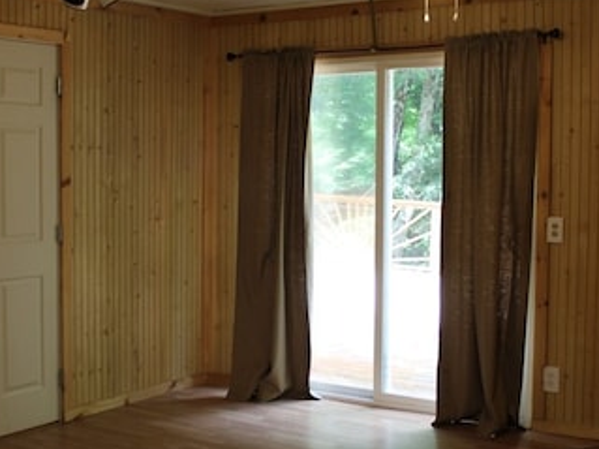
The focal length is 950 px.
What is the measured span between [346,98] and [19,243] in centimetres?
213

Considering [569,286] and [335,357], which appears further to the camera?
[335,357]

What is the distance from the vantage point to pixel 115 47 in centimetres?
559

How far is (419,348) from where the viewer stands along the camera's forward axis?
5631 mm

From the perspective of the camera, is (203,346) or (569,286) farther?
(203,346)

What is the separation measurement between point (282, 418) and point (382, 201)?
4.59 ft

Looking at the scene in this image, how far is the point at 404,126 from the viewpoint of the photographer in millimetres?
5604

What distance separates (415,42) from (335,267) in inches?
57.3

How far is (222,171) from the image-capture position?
20.5 ft

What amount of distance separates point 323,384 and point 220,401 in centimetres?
67

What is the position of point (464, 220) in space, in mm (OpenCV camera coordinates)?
(911, -20, 5235)

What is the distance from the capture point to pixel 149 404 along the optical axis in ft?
18.9

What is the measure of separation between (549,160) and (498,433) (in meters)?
1.49

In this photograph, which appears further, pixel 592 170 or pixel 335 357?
pixel 335 357

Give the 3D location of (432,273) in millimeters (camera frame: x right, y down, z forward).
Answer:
(778, 286, 5540)

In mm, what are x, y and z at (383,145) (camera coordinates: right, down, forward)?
(502, -468, 5636)

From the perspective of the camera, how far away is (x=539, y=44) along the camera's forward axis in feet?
16.7

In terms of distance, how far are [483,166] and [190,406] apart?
7.40 feet

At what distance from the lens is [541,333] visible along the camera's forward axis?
5161 mm

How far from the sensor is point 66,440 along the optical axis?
16.4 feet

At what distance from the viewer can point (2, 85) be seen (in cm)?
492
